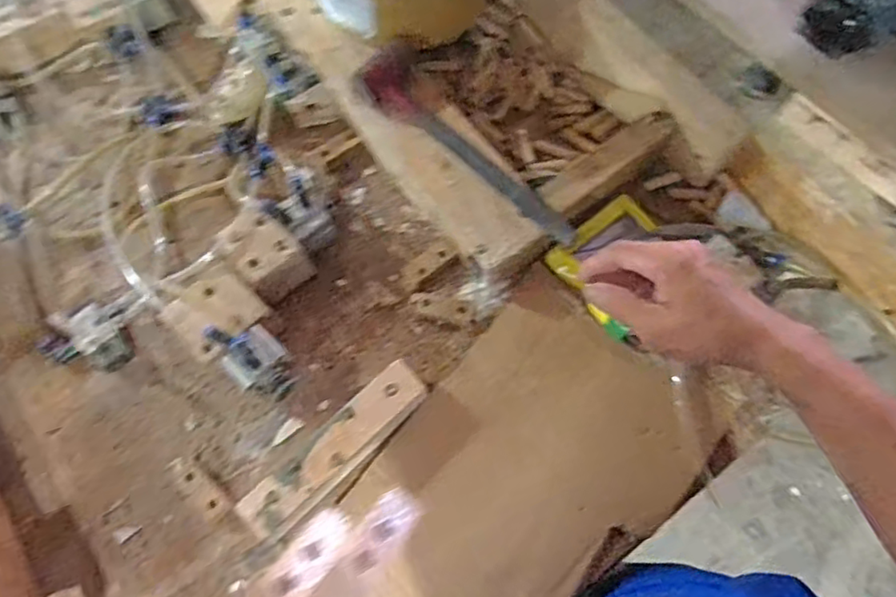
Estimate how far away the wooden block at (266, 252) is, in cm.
69.7
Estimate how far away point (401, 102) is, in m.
0.671
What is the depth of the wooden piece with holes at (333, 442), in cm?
60.7
